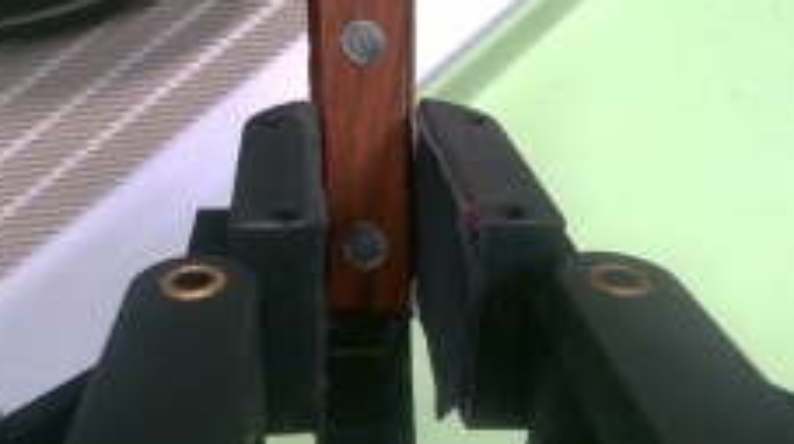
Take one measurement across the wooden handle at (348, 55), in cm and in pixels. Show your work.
Real size ~ 1.3 cm
Endpoints: (313, 55), (410, 55)
Size in the image = 410 - 313 = 97 px
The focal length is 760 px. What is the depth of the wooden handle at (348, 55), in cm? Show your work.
Distance from the camera = focal length * real size / size in the image = 760 * 1.3 / 97 = 10.2 cm
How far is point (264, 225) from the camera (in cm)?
8.3
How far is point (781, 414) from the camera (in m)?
0.061
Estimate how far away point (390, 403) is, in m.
0.103
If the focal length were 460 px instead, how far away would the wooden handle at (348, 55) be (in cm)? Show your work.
Distance from the camera = focal length * real size / size in the image = 460 * 1.3 / 97 = 6.2 cm
